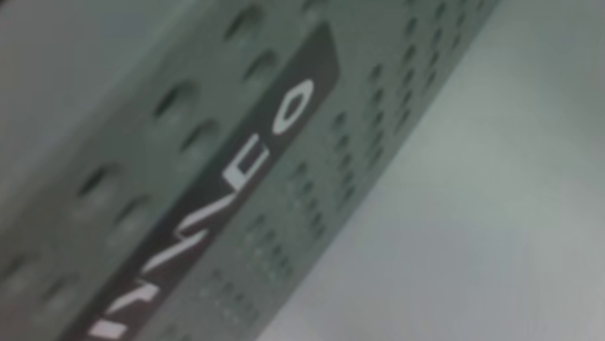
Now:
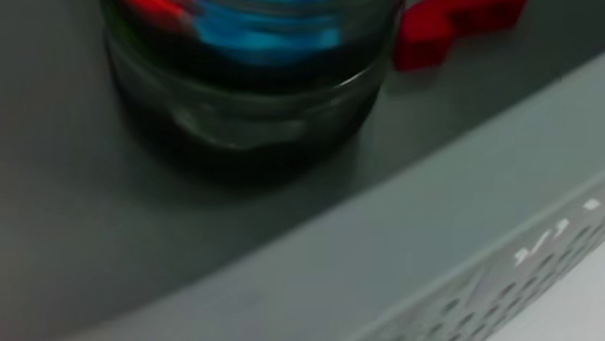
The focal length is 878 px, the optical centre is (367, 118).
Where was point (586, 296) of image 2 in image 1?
[417, 183]
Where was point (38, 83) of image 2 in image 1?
out of view
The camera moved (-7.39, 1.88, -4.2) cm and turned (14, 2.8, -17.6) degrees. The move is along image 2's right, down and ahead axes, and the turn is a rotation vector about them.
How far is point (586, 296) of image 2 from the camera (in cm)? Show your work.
In image 1: (417, 183)
Lens distortion: small
Without the rotation = (417, 183) rotated by (-14, -2.8, 17.6) degrees = (319, 410)
Disparity in x = 319 − 586 = -267 px
Pixels from centre = 319 − 367 = -48 px
Depth = (focal length × move right − pixels from centre × move ahead) ÷ disparity = (878 × (-7.39) − (-48) × (-4.2)) ÷ (-267) = (-6488.42 − 201.6) ÷ (-267) = -6690.02 ÷ (-267) = 25.1 cm
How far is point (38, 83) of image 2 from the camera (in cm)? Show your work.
In image 1: out of view, so can't triangulate
Depth ≈ 25.3 cm
